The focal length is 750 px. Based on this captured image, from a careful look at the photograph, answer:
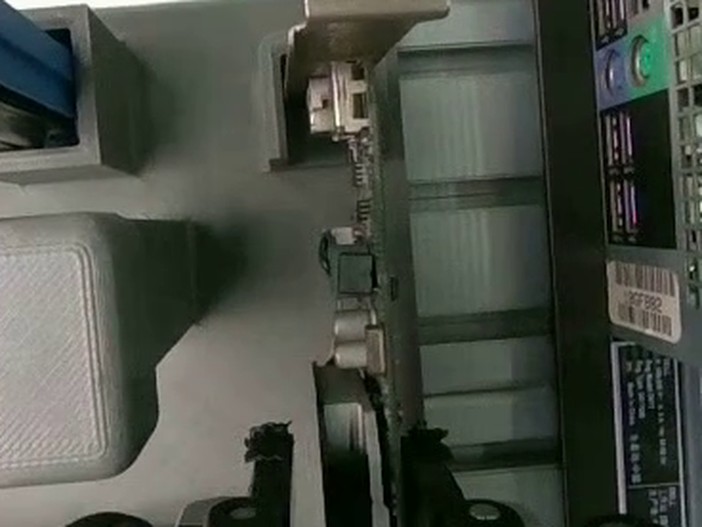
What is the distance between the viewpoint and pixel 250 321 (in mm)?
217

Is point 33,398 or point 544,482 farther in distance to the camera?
point 544,482

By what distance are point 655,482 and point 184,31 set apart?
183 millimetres

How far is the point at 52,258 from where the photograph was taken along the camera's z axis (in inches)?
2.97

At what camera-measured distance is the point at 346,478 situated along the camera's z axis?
14.1 cm

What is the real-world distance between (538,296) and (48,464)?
17.5cm

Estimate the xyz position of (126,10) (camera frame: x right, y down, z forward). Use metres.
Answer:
(-0.065, -0.073, 0.210)

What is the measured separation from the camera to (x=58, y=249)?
75mm

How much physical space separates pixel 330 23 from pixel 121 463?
0.205ft

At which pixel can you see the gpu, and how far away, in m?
(369, 274), 0.152 m

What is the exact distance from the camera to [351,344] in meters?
0.15

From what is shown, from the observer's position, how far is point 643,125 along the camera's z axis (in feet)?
0.60

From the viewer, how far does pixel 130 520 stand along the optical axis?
0.10 metres

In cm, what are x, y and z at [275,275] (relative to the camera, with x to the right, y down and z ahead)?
(-2.2, 0.3, 21.7)

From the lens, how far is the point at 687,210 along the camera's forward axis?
0.17 metres

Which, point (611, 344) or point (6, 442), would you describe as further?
point (611, 344)

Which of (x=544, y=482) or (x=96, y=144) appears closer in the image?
(x=96, y=144)
